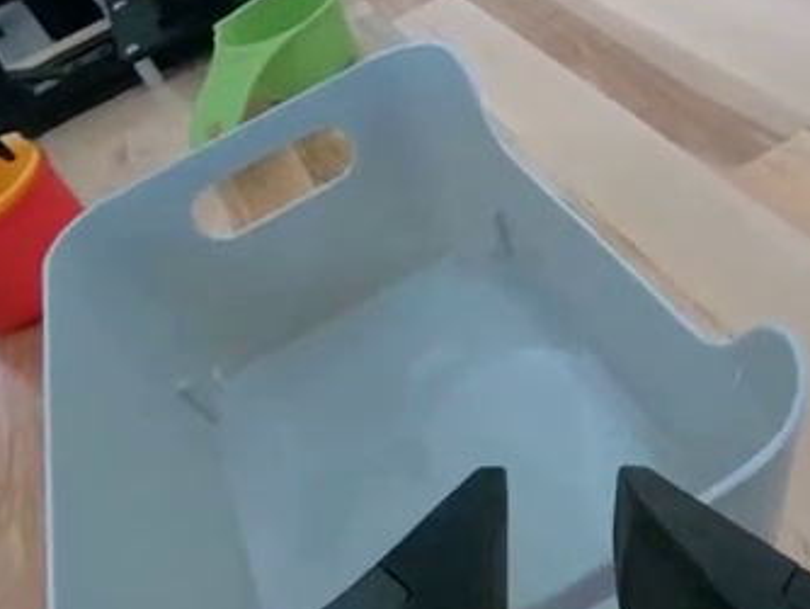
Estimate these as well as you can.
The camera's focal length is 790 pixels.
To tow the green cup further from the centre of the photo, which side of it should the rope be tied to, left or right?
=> left
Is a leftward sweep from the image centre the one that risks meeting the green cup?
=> yes
